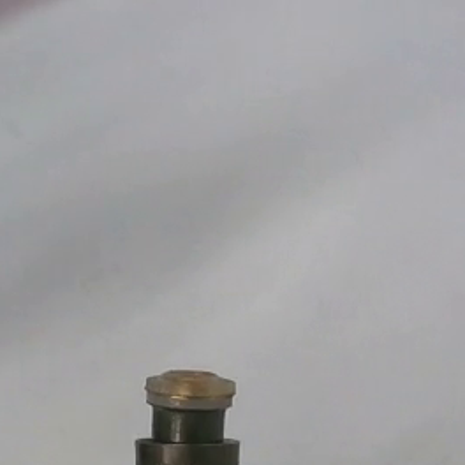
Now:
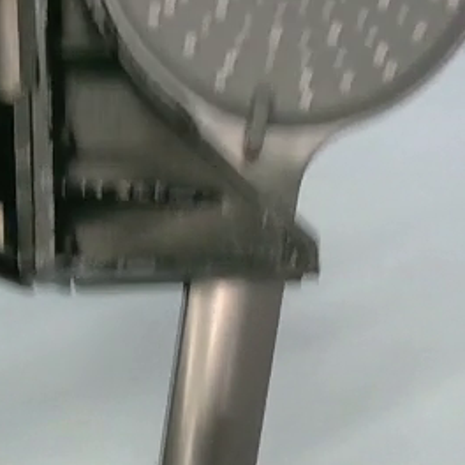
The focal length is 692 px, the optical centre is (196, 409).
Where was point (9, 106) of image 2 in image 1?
out of view
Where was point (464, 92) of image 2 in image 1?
out of view
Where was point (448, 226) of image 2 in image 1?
[362, 104]
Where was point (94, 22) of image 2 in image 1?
out of view
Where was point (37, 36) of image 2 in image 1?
out of view
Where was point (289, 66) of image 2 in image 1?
out of view
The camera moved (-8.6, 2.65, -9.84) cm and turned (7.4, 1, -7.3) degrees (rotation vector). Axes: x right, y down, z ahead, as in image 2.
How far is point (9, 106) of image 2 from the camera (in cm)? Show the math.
In image 1: out of view, so can't triangulate
Estimated depth ≈ 18.5 cm
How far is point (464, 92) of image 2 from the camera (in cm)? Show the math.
In image 1: out of view, so can't triangulate
Estimated depth ≈ 64.9 cm
